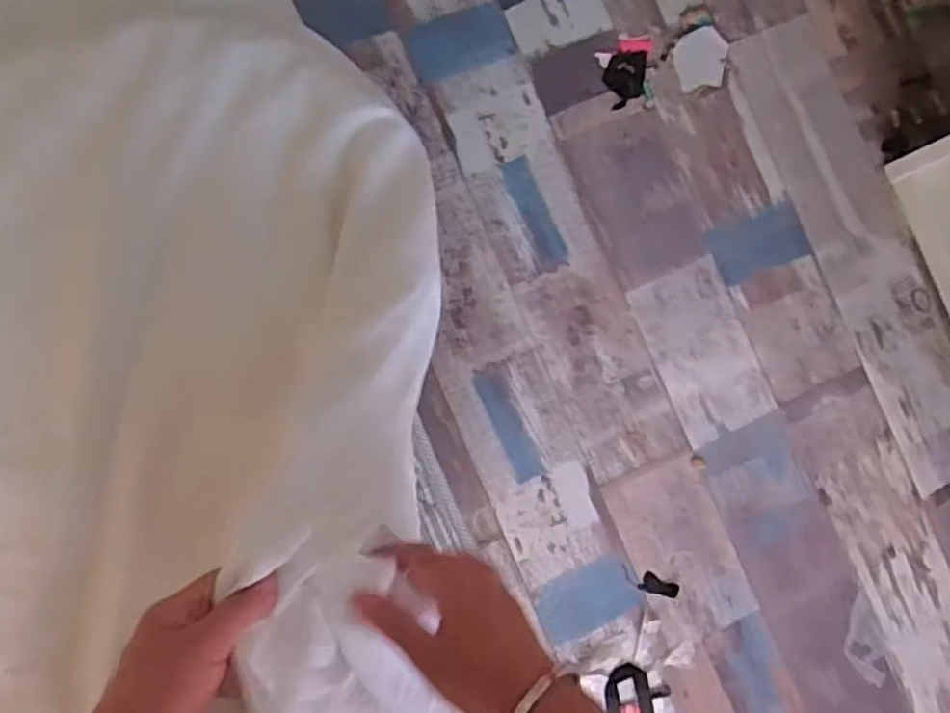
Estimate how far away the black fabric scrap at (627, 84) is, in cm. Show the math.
Endpoints: (617, 51), (617, 110)
Actual size: about 9.8 cm
Apparent size = 110 - 51 = 59 px
Focal length: about 700 px
Distance = focal length * actual size / apparent size = 700 * 9.8 / 59 = 116.3 cm
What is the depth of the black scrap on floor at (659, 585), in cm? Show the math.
Endpoints: (641, 578), (678, 595)
Actual size: about 6.5 cm
Apparent size = sqrt((678 - 641)^2 + (595 - 578)^2) = 41 px
Distance = focal length * actual size / apparent size = 700 * 6.5 / 41 = 111.0 cm
